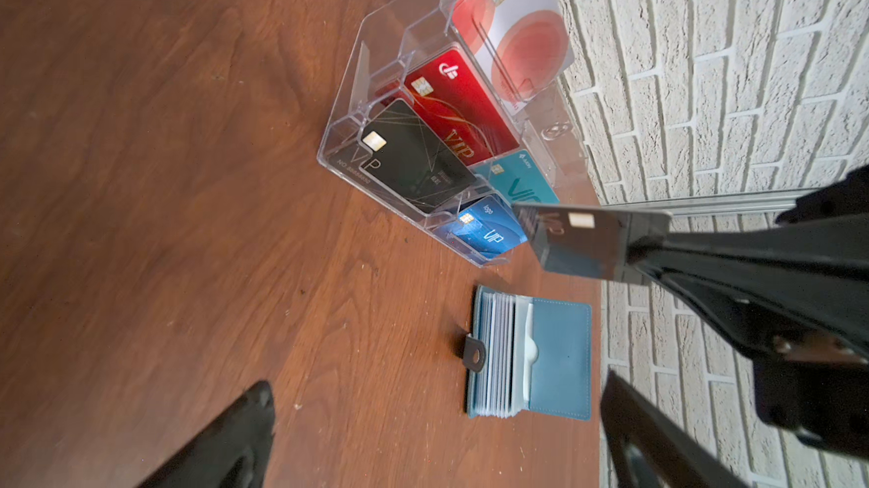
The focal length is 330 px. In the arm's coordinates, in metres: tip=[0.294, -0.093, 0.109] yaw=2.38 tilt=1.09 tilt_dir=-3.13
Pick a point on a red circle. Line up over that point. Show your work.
Red circle: at (523, 34)
Where the gripper would land: (253, 352)
Error right in the picture ~ 0.092 m
Error up in the picture ~ 0.165 m
Picture right, in the arm's axes = (cos(yaw), sin(yaw)) = (cos(2.38), sin(2.38)) = (-0.724, 0.690)
Picture up, in the arm's axes = (-sin(yaw), cos(yaw)) = (-0.690, -0.724)
Move = error right * picture right + error up * picture up = 0.092 * (-0.724, 0.690) + 0.165 * (-0.690, -0.724) = (-0.180, -0.056) m
Goal = tip + move = (0.294, -0.093) + (-0.180, -0.056) = (0.114, -0.149) m
Length of the move = sqrt((-0.180)**2 + (-0.056)**2) = 0.189 m
Lined up before the move (within 0.02 m)? 0.189 >= 0.02, so no
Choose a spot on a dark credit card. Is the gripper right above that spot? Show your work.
Dark credit card: at (579, 244)
Where the gripper would land: (253, 352)
Error right in the picture ~ 0.068 m
Error up in the picture ~ 0.043 m
Picture right, in the arm's axes = (cos(yaw), sin(yaw)) = (cos(2.38), sin(2.38)) = (-0.724, 0.690)
Picture up, in the arm's axes = (-sin(yaw), cos(yaw)) = (-0.690, -0.724)
Move = error right * picture right + error up * picture up = 0.068 * (-0.724, 0.690) + 0.043 * (-0.690, -0.724) = (-0.079, 0.016) m
Goal = tip + move = (0.294, -0.093) + (-0.079, 0.016) = (0.215, -0.077) m
Length of the move = sqrt((-0.079)**2 + 0.016**2) = 0.081 m
Lined up (within 0.02 m)? 0.081 >= 0.02, so no
